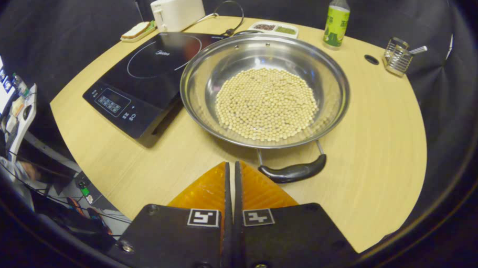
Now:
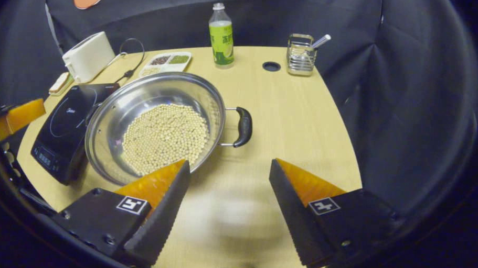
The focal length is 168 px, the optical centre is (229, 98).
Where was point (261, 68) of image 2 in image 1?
[363, 58]
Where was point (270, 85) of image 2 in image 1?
[370, 75]
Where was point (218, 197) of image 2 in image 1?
[340, 167]
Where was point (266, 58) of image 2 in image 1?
[366, 52]
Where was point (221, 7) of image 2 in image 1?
out of view
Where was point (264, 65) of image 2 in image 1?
[365, 57]
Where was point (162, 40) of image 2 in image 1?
[260, 11]
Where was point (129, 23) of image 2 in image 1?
out of view
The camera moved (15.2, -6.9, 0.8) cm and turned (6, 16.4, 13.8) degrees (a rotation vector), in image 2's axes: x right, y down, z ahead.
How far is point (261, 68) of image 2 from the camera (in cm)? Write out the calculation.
Same point in image 1: (363, 58)
Lens distortion: too large to triangulate
Depth by eye ≈ 49.0 cm
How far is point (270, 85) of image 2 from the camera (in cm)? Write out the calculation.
Same point in image 1: (370, 75)
Lens distortion: too large to triangulate
Depth by eye ≈ 42.7 cm
